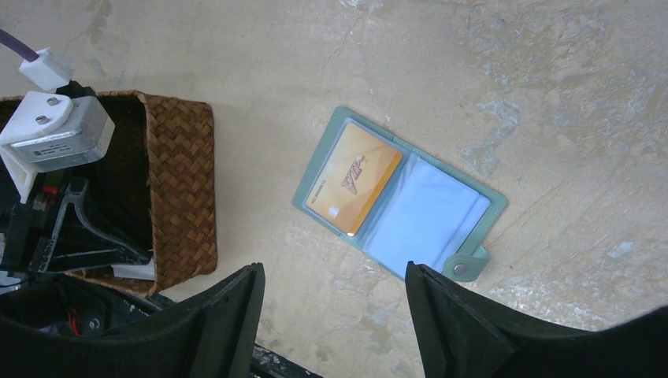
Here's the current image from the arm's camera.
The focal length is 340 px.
- What translation vector, in mm, points from the camera to the orange-yellow credit card? Axes: x forward, y left, z up.
= (294, -19, 27)
